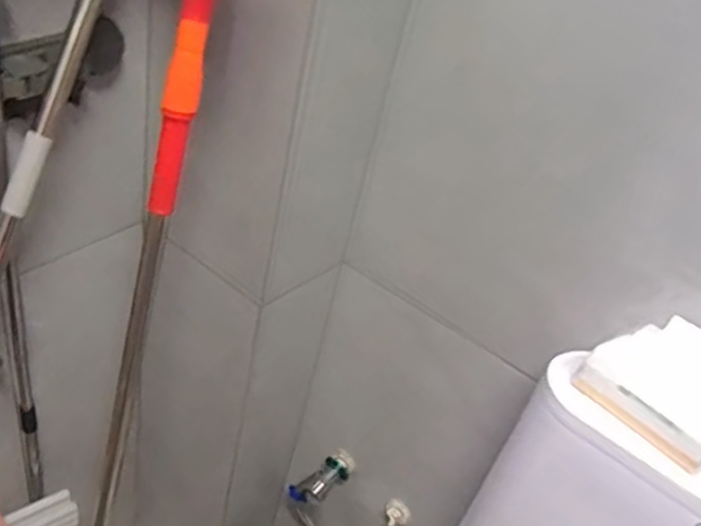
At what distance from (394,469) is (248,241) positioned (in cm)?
50.7

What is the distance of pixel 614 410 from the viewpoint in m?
0.735

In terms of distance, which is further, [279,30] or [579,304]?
[579,304]

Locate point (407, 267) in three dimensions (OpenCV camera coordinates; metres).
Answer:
(0.059, 0.009, 0.933)

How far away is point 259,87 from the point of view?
773mm

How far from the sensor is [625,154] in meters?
0.788

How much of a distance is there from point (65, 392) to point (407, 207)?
0.627 metres

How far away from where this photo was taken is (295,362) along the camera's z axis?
109.1 centimetres

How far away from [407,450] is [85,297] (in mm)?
549

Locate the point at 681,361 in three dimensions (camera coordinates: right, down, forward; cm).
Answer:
(28.2, 9.3, 73.3)

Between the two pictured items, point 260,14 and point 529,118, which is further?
point 529,118

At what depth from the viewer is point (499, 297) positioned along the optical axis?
87.5 centimetres

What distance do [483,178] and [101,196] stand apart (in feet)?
1.549

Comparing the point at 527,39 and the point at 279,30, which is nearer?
the point at 279,30

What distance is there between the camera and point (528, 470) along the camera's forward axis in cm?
83.4

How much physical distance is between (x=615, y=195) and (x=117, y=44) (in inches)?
21.37

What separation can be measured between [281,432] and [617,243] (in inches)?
24.31

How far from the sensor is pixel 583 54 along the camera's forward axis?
791 mm

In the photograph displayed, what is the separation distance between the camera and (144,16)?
83.4cm

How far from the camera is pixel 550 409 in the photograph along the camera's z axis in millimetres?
783

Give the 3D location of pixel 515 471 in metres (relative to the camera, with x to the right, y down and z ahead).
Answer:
(0.171, 0.235, 0.847)
